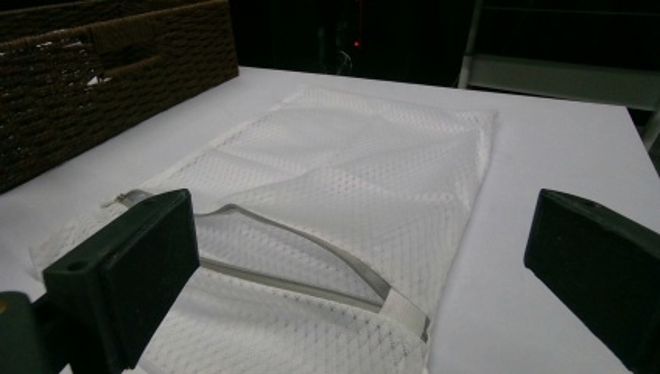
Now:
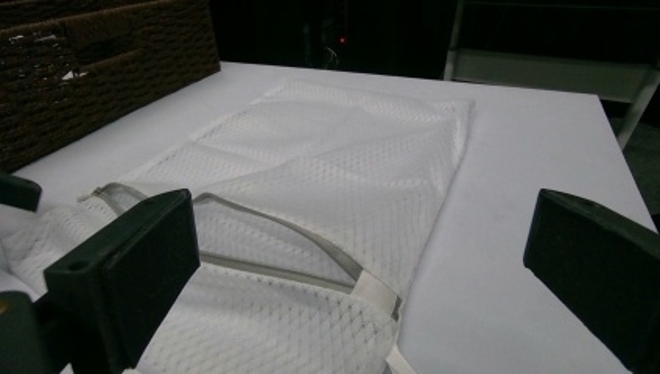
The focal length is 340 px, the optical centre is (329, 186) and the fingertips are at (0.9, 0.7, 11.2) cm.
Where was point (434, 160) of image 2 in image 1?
[458, 173]
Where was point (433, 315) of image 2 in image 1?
[463, 338]
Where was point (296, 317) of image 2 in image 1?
[322, 334]
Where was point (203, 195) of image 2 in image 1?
[227, 206]
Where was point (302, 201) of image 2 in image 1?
[326, 214]
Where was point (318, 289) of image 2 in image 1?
[345, 307]
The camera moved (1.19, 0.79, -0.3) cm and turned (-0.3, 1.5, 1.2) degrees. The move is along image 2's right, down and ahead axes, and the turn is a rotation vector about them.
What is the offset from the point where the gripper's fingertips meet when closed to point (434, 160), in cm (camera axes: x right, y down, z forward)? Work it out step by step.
Same point in image 1: (458, 173)
Lens distortion: small
Without the rotation = (458, 173) rotated by (0.3, -1.5, -1.2) degrees = (448, 169)
Parallax in x = 448 - 434 = 14 px
Pixels from centre = 448 - 329 = 119 px
Depth = (focal length × move right - pixels from centre × move ahead) / parallax = (340 × 1.19 - 119 × (-0.3)) / 14 = (404.6 - (-35.7)) / 14 = 440.3 / 14 = 31.4 cm
Right of the camera = (x - centre x) × depth / focal length = (434 - 329) × 31.4 / 340 = 9.7 cm
Down from the camera = (y - centre y) × depth / focal length = (160 - 186) × 31.4 / 340 = -2.4 cm
From the fingertips = (right, down, depth) - fingertips = (9.7, -2.4, 31.4) - (0.9, 0.7, 11.2) = (8.8, -3.1, 20.2) cm
Would the fingertips close on that exact spot? no
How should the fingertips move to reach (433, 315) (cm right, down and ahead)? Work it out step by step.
Same point in image 1: (463, 338)
Lens distortion: small
Without the rotation = (463, 338) rotated by (0.3, -1.5, -1.2) degrees = (456, 332)
Parallax in x = 456 - 433 = 23 px
Pixels from centre = 456 - 329 = 127 px
Depth = (focal length × move right - pixels from centre × move ahead) / parallax = (340 × 1.19 - 127 × (-0.3)) / 23 = (404.6 - (-38.1)) / 23 = 442.7 / 23 = 19.2 cm
Right of the camera = (x - centre x) × depth / focal length = (433 - 329) × 19.2 / 340 = 5.9 cm
Down from the camera = (y - centre y) × depth / focal length = (315 - 186) × 19.2 / 340 = 7.3 cm
From the fingertips = (right, down, depth) - fingertips = (5.9, 7.3, 19.2) - (0.9, 0.7, 11.2) = (5.0, 6.6, 8.0) cm
Would the fingertips close on that exact spot? no
